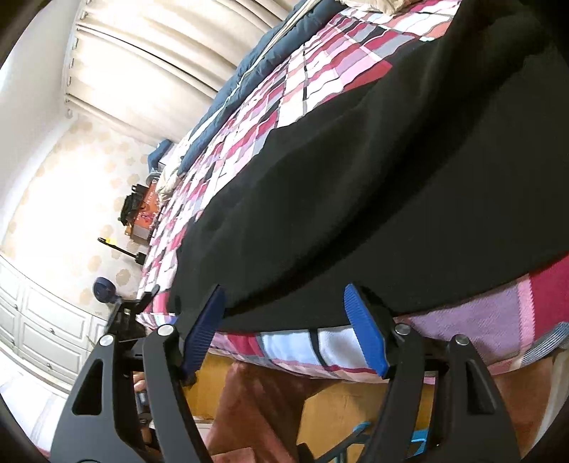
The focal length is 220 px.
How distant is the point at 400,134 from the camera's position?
0.100m

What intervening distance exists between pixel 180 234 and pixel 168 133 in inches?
74.71

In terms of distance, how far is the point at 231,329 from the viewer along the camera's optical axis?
206 millimetres

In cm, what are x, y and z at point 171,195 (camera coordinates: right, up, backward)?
(-79.1, 23.9, -137.1)

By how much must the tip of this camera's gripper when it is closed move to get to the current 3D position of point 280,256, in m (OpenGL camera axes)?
(-0.004, 0.017, -0.033)

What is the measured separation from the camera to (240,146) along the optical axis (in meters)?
0.481

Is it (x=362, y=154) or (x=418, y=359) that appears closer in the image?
(x=418, y=359)

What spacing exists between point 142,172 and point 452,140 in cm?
273.1

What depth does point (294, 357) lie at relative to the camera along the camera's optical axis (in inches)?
6.12

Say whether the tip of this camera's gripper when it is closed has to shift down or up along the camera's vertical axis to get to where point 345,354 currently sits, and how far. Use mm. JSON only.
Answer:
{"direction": "down", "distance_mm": 43}

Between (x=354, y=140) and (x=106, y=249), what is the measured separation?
2.421m

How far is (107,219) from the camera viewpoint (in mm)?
1738

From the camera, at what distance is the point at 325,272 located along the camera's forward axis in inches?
5.63

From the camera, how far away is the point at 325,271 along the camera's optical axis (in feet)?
0.470

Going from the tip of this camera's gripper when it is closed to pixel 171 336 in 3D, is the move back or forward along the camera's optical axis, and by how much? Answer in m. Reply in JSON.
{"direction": "back", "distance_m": 0.062}

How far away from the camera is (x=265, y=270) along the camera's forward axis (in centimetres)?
17.1

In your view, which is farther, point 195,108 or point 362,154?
point 195,108

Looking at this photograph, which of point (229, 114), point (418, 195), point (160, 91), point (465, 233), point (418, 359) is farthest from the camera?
point (160, 91)

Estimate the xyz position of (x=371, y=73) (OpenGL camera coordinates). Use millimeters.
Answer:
(104, 187, -197)

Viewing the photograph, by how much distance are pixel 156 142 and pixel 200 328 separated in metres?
2.649

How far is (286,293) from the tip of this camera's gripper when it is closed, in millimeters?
37

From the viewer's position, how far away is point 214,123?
914mm

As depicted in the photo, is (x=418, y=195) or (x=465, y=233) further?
(x=418, y=195)

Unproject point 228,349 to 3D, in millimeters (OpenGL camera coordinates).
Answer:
(-70, -149, -238)

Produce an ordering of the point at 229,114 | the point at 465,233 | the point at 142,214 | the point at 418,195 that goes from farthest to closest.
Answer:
1. the point at 142,214
2. the point at 229,114
3. the point at 418,195
4. the point at 465,233

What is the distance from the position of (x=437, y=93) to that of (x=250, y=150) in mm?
356

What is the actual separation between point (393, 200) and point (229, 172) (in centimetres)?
39.0
